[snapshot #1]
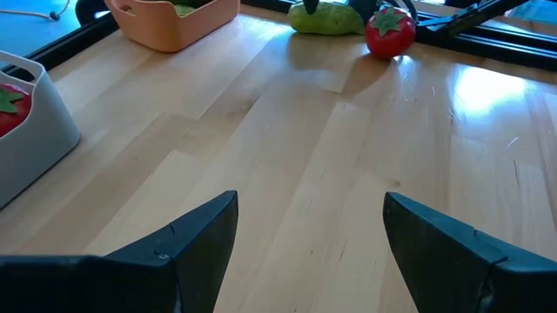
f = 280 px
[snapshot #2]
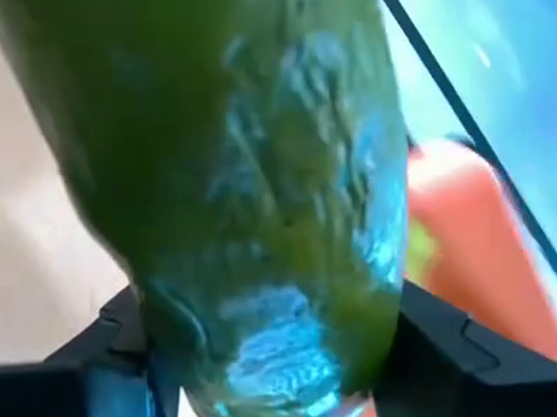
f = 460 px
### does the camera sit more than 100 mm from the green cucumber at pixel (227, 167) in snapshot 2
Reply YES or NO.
NO

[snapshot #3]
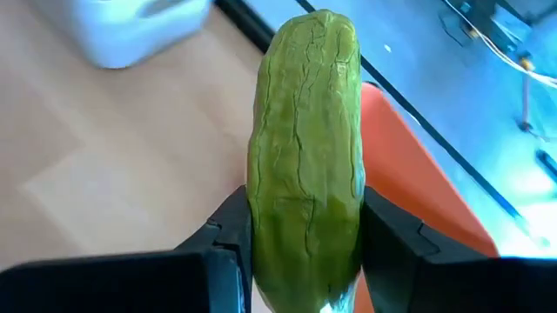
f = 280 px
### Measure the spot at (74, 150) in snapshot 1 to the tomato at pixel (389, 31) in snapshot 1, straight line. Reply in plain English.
Around 425 mm.

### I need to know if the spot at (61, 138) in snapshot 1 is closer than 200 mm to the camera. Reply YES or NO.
NO

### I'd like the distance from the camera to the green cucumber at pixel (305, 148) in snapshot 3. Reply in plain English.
Somewhere near 82 mm.

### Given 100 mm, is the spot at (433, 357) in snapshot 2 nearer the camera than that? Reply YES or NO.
YES

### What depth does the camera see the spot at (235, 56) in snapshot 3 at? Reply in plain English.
292 mm.

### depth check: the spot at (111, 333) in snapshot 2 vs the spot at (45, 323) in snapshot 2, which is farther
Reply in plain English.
The farther one is the spot at (45, 323) in snapshot 2.

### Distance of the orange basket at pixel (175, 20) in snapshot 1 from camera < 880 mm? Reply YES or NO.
YES

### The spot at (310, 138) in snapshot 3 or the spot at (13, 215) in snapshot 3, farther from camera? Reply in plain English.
It would be the spot at (13, 215) in snapshot 3.

